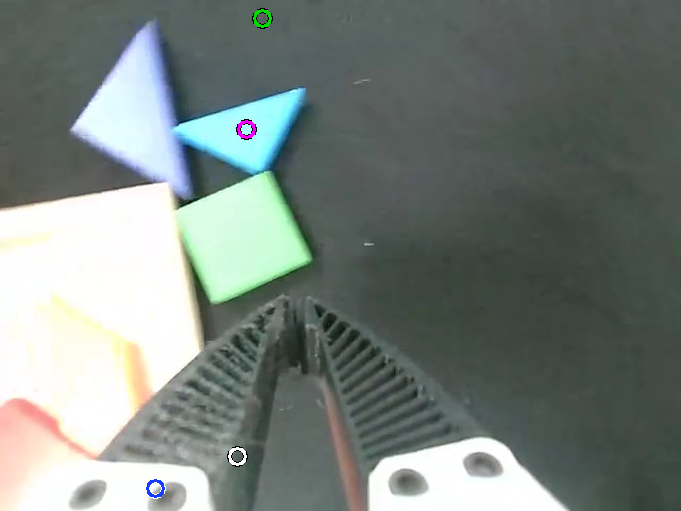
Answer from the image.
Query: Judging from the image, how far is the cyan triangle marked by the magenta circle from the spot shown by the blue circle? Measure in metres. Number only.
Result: 0.132
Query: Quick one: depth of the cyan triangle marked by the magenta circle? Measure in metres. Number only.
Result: 0.177
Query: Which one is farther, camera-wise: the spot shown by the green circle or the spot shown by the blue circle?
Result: spot shown by the green circle
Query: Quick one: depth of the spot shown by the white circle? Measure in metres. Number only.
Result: 0.082
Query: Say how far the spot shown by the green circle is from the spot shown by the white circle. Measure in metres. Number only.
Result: 0.163
